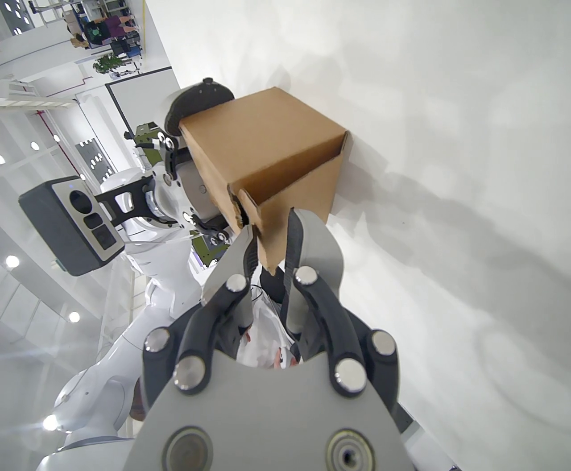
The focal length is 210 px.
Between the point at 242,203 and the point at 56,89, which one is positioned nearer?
the point at 242,203

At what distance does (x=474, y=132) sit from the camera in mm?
74

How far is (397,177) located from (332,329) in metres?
0.090

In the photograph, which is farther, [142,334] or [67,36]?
[67,36]

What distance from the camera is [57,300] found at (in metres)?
4.069

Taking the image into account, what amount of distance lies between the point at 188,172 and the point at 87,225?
83mm

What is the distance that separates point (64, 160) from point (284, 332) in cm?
770.4

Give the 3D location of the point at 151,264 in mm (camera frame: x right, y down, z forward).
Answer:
(-219, 67, 365)

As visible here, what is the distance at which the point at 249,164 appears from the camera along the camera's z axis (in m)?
0.114

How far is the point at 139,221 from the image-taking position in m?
0.251

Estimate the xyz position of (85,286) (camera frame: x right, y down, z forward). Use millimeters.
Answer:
(-4561, 1443, 4813)

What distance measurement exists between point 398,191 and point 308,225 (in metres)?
0.060

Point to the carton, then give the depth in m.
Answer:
(264, 156), 0.117 m

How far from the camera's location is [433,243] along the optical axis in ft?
0.369

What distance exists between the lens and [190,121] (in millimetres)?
140

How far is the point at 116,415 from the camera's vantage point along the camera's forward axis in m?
0.397

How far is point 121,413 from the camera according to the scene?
1.328 feet
